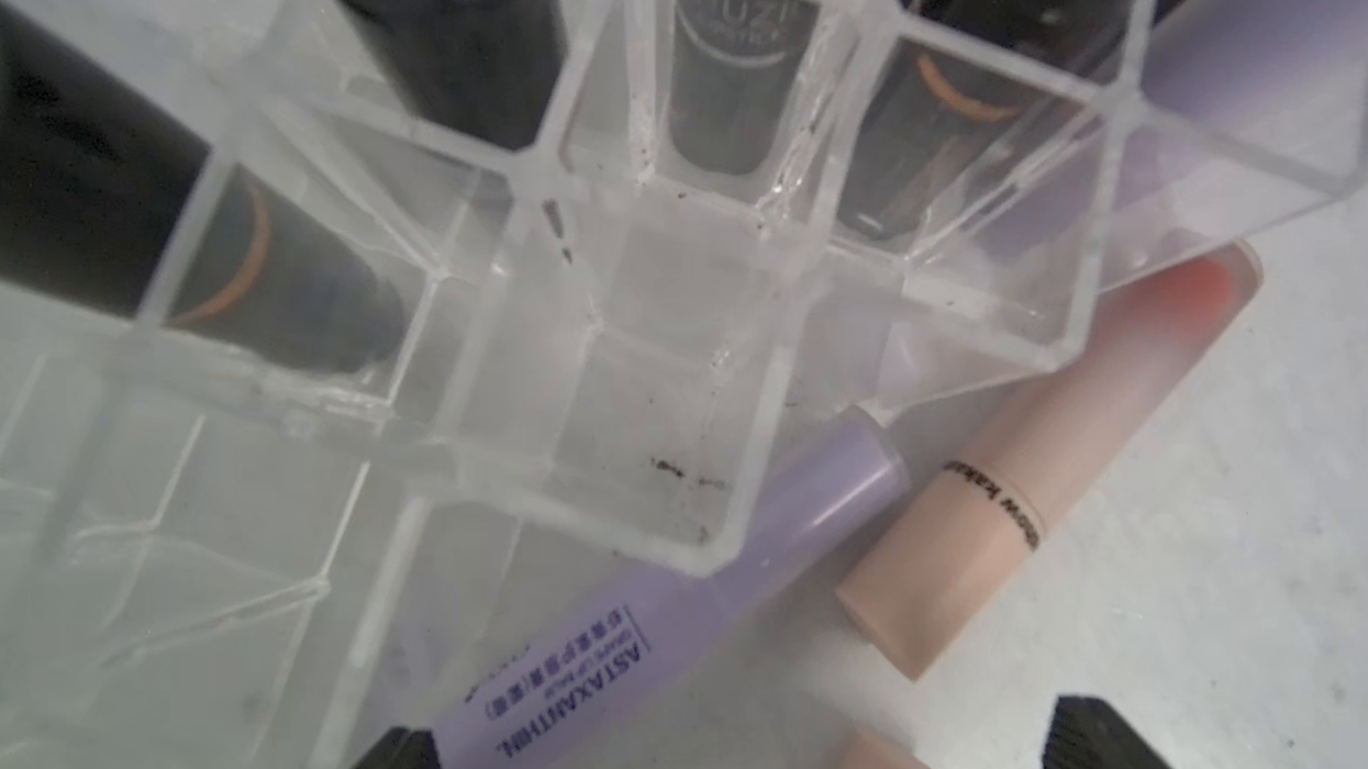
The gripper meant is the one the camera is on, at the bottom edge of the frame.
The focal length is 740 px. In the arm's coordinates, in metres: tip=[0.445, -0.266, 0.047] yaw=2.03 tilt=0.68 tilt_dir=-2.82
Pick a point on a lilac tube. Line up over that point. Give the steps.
Lilac tube: pixel (623, 643)
Where the gripper would land: (684, 698)
Error right in the image ~ -0.010 m
Error up in the image ~ 0.011 m
Image right, in the arm's axes = (cos(yaw), sin(yaw)) = (cos(2.03), sin(2.03)) = (-0.443, 0.896)
Image up, in the arm's axes = (-sin(yaw), cos(yaw)) = (-0.896, -0.443)
Move = error right * image right + error up * image up = -0.010 * (-0.443, 0.896) + 0.011 * (-0.896, -0.443) = (-0.005, -0.014) m
Target = tip + move = (0.445, -0.266) + (-0.005, -0.014) = (0.440, -0.280) m
Distance to move = sqrt((-0.005)**2 + (-0.014)**2) = 0.015 m
Already lined up (within 0.02 m)? 0.015 < 0.02, so yes
